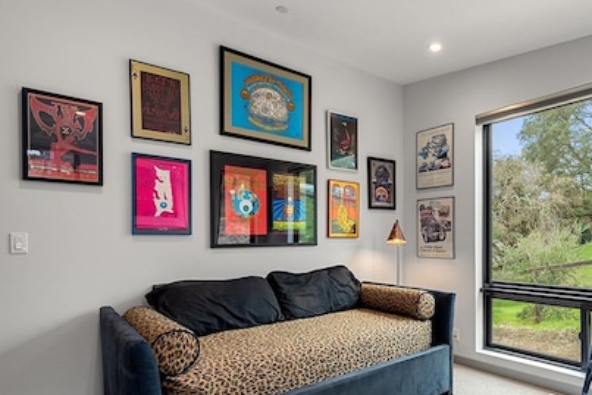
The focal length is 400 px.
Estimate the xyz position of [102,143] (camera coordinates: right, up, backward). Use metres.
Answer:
(-1.13, 0.31, -2.66)

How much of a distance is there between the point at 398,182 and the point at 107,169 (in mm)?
2657

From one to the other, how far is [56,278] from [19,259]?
0.19 m

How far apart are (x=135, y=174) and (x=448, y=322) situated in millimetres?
2414

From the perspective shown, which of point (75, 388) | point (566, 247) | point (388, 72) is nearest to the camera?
point (75, 388)

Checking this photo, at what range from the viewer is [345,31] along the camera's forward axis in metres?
3.20

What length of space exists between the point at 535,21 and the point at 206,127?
250 centimetres

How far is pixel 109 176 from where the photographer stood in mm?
2678

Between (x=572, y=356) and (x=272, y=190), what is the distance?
9.22ft

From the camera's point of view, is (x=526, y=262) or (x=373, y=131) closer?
(x=526, y=262)

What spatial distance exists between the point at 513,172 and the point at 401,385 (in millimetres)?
2165

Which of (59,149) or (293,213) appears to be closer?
(59,149)

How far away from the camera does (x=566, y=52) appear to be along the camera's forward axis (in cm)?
295

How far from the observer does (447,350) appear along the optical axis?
2815 mm

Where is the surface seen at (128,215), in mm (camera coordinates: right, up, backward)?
(-1015, -125, -2708)

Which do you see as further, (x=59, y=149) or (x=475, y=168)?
(x=475, y=168)

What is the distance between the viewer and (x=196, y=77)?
9.93 feet

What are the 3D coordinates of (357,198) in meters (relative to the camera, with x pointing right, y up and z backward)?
(0.62, -0.02, -3.82)

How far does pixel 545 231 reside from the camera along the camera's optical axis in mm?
3132

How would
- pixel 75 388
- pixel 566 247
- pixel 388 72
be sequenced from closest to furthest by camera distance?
pixel 75 388 < pixel 566 247 < pixel 388 72

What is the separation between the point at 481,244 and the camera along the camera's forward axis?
3478mm

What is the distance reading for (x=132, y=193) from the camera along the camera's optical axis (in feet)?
8.94

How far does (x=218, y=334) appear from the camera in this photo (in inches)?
101
